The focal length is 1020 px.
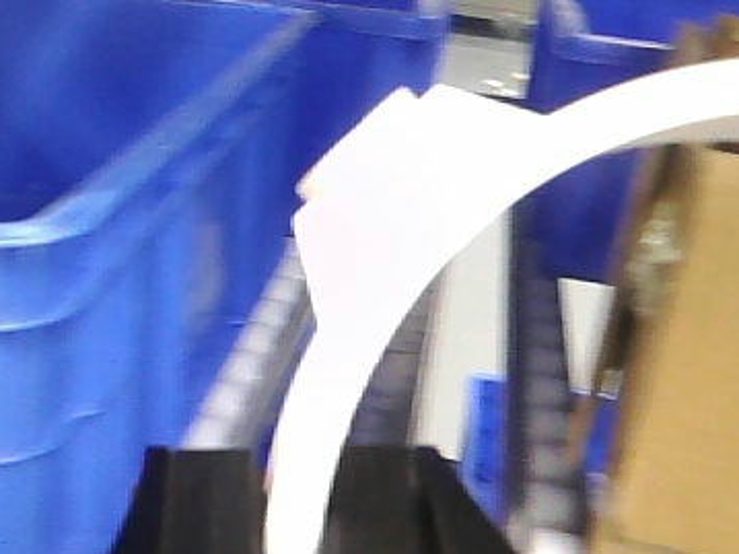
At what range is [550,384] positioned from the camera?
0.59 m

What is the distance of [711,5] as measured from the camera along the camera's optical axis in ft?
3.22

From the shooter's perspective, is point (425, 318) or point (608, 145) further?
point (425, 318)

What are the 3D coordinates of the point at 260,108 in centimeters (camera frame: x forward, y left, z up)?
(52.0, 5.5, 8.7)

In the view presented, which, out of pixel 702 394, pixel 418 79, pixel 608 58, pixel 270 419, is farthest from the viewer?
pixel 418 79

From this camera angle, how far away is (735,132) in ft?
0.38

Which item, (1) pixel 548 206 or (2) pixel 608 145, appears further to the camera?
(1) pixel 548 206

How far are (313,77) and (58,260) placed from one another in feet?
1.26

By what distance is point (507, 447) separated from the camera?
0.54 meters

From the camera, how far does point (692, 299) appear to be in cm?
36.5

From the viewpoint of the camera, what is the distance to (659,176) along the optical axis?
374 mm

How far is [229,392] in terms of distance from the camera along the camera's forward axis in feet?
1.72

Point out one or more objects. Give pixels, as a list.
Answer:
- matching white curved band [342, 344]

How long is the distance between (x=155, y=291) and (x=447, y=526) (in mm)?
315

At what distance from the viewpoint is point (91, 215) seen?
0.956ft

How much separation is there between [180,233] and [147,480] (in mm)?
313

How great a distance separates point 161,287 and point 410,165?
1.007ft

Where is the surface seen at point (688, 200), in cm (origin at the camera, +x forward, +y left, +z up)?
(35.9, -10.8, 2.6)
